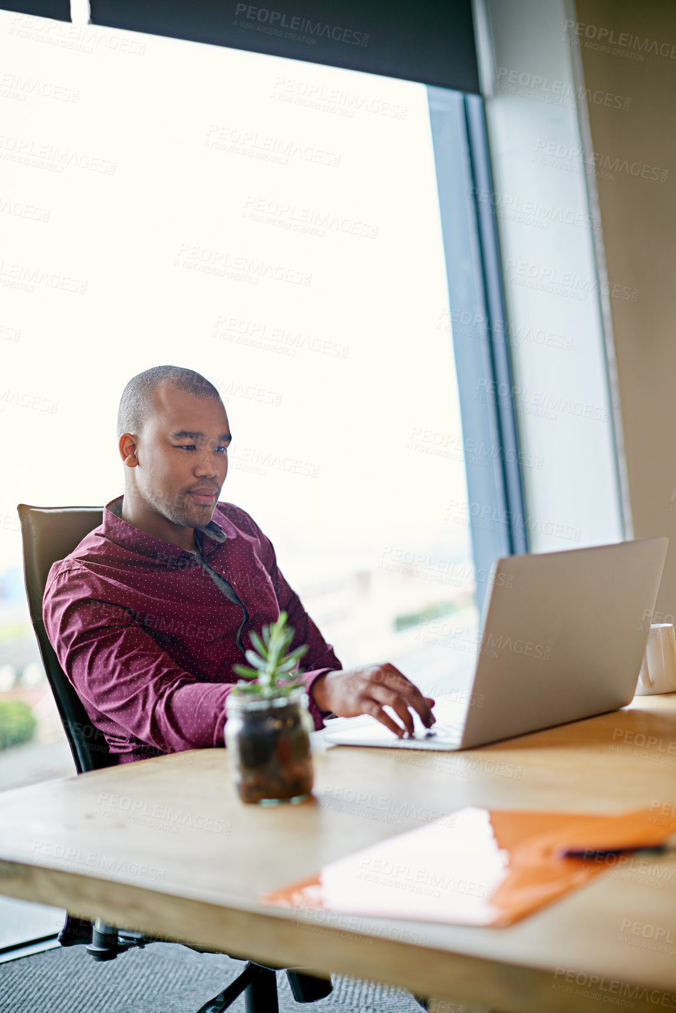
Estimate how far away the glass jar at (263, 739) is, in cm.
93.3
